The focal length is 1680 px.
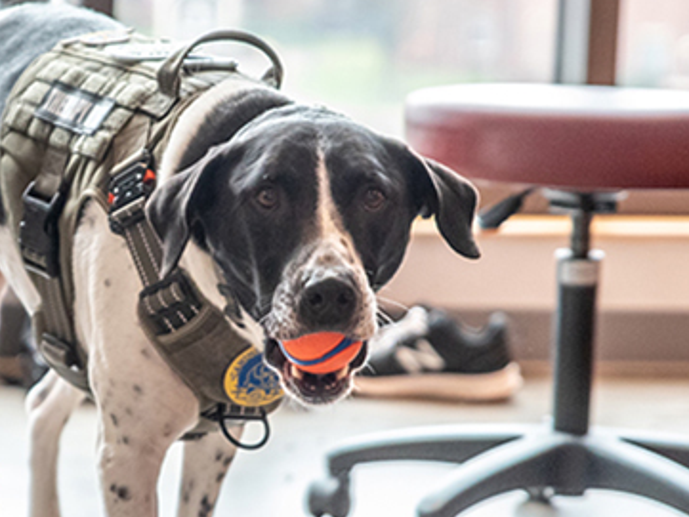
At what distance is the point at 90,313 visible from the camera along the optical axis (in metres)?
1.65

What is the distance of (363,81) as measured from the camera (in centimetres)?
373

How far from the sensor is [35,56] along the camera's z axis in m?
1.91

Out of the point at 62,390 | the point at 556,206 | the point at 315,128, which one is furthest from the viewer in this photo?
the point at 556,206

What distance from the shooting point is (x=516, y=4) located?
375cm

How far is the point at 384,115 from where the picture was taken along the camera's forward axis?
3753 mm

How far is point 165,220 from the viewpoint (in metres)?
1.48

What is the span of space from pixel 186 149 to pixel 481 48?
2.25 m

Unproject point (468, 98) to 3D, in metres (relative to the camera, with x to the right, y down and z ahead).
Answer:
(0.18, -0.23, 2.45)

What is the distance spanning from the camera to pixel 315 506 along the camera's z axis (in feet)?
8.41

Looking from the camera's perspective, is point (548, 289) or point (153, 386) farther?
point (548, 289)

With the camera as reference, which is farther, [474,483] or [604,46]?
[604,46]

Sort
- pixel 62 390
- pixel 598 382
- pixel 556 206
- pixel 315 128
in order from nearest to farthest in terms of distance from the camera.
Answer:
1. pixel 315 128
2. pixel 62 390
3. pixel 556 206
4. pixel 598 382

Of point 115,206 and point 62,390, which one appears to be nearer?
point 115,206

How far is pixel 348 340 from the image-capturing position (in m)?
1.44

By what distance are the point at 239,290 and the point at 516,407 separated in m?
1.90

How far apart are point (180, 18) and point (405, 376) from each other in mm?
916

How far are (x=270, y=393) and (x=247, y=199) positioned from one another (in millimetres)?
252

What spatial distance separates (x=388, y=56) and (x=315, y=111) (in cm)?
221

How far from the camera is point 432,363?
336 cm

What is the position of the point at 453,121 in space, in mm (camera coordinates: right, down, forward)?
(150, -190, 2372)

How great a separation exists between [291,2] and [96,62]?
6.28 feet

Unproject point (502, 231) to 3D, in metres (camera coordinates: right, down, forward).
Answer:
(0.33, -0.05, 3.54)
